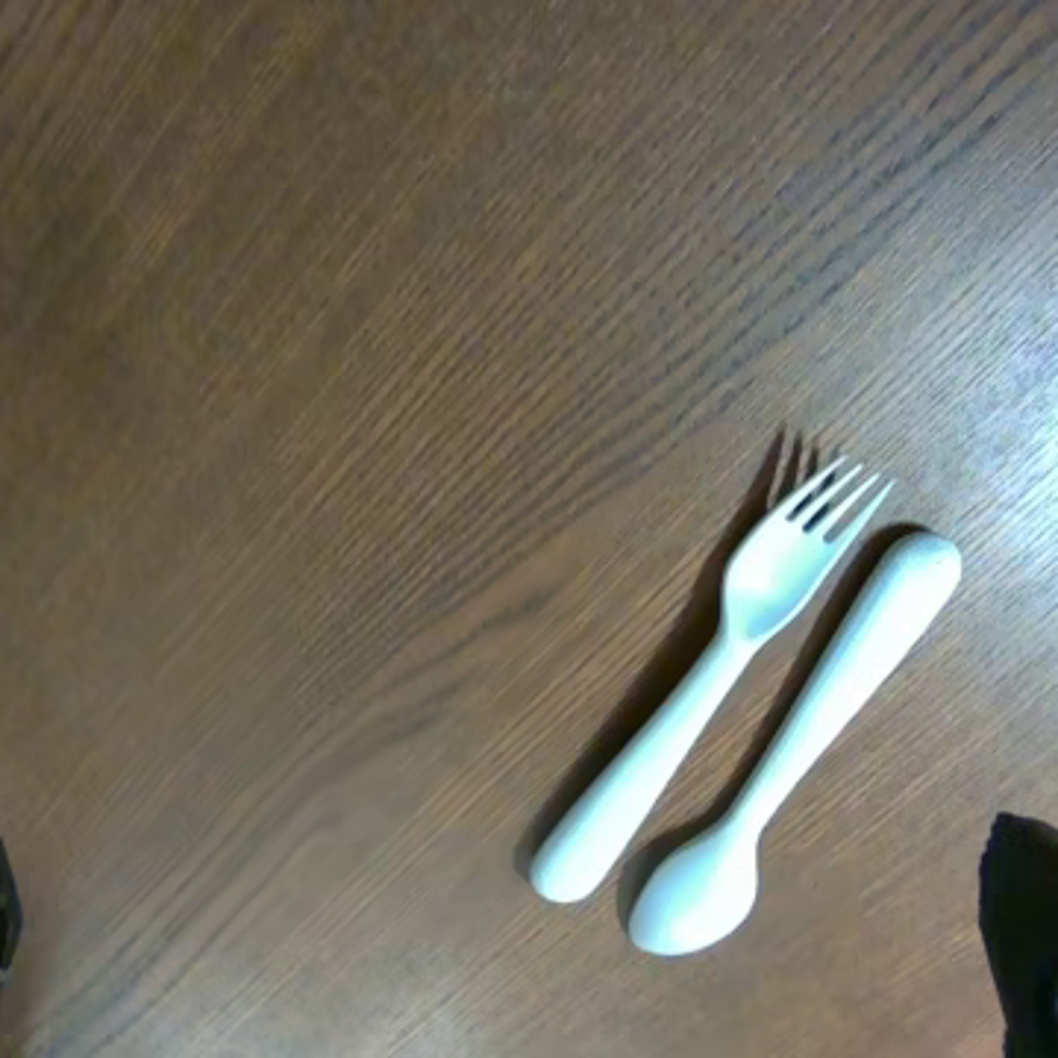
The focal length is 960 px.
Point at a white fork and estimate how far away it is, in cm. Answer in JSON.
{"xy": [786, 556], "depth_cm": 25.4}
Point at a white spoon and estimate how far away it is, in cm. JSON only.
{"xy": [700, 886], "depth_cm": 29.1}
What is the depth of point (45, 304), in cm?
23.7
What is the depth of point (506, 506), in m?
0.26
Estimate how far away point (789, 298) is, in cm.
23.6
